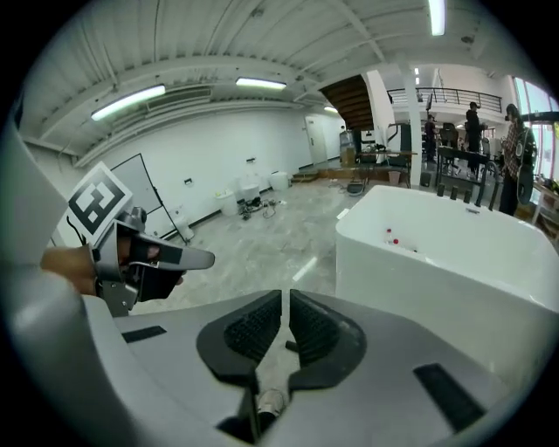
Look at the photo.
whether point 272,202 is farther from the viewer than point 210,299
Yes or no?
yes

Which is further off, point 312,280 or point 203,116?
point 203,116

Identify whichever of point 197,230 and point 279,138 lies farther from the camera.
point 279,138

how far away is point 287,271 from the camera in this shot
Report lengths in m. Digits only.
1.2

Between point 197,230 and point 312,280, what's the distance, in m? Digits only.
2.7

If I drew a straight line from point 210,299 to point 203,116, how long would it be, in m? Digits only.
3.8

